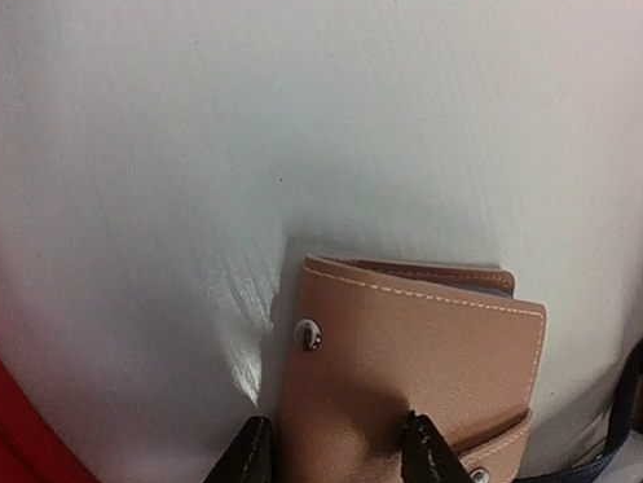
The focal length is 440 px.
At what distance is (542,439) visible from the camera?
15.4cm

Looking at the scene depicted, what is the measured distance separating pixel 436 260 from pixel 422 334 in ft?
0.097

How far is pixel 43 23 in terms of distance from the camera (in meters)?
0.069

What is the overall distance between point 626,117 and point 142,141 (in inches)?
7.87

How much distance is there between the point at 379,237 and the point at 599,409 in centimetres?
16.3

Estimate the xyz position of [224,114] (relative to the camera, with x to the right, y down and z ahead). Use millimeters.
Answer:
(-21, -26, 88)

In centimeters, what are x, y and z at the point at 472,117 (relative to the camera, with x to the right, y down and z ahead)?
(4.4, -3.6, 11.9)

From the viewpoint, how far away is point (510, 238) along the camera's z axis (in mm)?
130

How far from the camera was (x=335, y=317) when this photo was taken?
8.8 cm

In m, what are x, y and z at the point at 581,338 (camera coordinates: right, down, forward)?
(0.107, 0.042, 0.158)

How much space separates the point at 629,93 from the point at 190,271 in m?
0.205

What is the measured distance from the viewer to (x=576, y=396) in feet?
0.533

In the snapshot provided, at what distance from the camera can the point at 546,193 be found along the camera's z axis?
138mm

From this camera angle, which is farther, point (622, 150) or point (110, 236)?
point (622, 150)

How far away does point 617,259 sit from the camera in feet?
0.551

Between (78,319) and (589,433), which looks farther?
(589,433)

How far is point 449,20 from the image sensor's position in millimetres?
112

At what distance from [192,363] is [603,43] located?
200 millimetres

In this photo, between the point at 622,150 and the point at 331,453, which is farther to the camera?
the point at 622,150

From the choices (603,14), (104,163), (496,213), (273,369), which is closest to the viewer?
(104,163)

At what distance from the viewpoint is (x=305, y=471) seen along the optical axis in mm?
88

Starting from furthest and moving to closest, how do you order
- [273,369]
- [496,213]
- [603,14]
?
[603,14] > [496,213] > [273,369]

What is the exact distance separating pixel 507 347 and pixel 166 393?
0.084m
